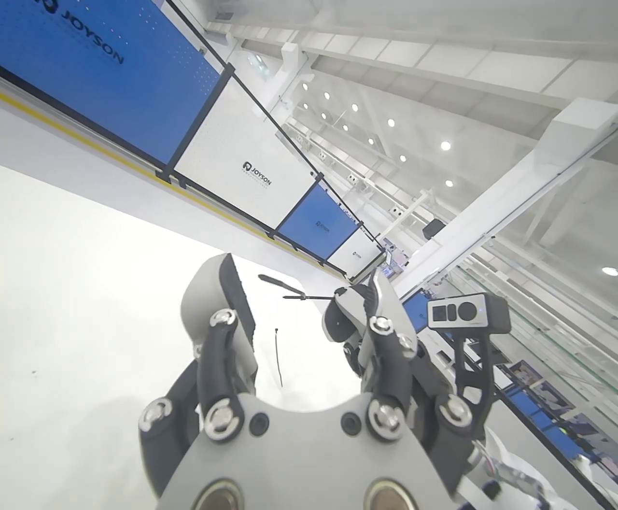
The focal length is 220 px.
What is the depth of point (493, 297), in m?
0.194
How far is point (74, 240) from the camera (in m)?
0.295
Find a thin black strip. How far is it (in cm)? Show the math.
Location: (228, 69)
Endpoints: (167, 174), (232, 64)
Size in the image = √((232 - 167)² + (174 - 64)²) = 128 px
True size ≈ 101.9 cm
Depth = focal length · true size / size in the image = 220 · 101.9 / 128 = 175.1 cm
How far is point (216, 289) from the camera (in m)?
0.092
